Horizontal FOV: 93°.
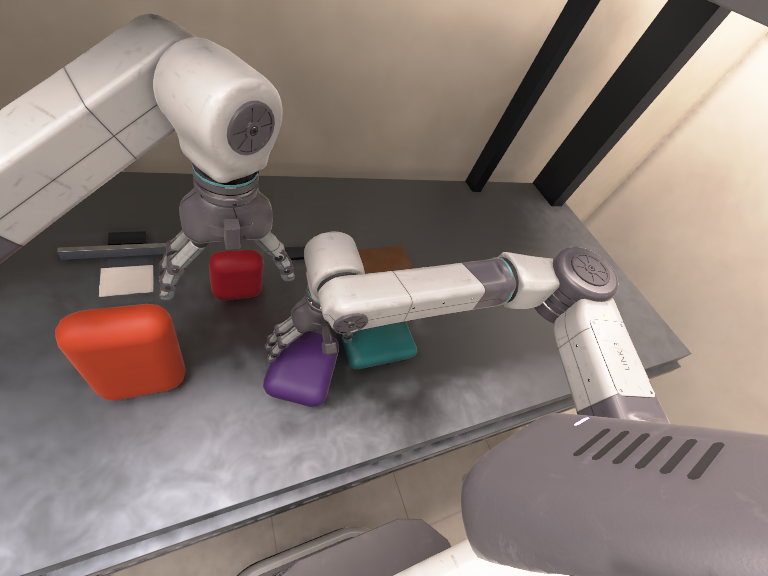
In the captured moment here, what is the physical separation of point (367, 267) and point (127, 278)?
19.79 inches

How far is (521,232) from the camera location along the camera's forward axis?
125.7 centimetres

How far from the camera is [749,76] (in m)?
1.415

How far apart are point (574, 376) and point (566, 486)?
1.412 feet

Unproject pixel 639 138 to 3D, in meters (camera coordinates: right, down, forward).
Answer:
(1.131, -0.662, 1.626)

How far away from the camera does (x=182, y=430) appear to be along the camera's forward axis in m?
0.613

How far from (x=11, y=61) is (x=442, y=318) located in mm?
1052

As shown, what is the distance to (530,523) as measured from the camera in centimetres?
13.9

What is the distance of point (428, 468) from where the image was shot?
1440mm

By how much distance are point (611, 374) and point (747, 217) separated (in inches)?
62.00

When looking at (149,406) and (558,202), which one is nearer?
(149,406)

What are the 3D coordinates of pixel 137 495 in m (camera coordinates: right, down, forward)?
(-0.366, 0.308, 0.546)

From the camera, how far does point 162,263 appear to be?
17.35 inches

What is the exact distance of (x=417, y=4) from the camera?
89.1 centimetres

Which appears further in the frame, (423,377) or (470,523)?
(423,377)

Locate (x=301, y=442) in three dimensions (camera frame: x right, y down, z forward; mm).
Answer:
(-147, 276, 656)

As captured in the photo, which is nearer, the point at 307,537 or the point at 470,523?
the point at 470,523

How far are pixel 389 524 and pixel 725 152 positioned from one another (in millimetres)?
1907

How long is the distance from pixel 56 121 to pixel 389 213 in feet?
2.909

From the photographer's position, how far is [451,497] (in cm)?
140.1

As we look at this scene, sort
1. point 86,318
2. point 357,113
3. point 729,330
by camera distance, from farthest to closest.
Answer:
point 729,330 → point 357,113 → point 86,318

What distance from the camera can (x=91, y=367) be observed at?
0.494 meters

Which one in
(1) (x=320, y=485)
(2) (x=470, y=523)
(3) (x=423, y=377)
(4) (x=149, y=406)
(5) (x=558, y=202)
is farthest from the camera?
(5) (x=558, y=202)
